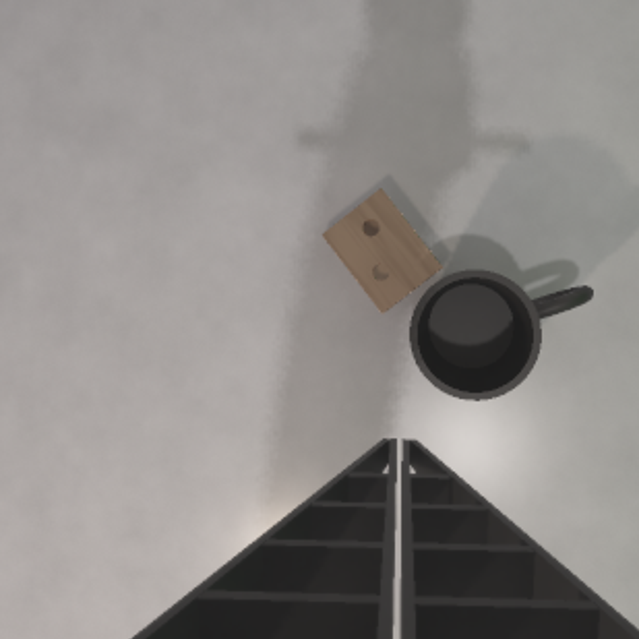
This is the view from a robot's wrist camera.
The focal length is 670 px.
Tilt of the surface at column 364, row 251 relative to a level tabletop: 0°
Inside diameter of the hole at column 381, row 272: 12 mm
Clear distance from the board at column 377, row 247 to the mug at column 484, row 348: 10 mm
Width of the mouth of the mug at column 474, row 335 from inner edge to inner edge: 70 mm
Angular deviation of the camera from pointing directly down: 12°
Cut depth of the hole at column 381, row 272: 6 mm
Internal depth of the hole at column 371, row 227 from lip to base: 7 mm
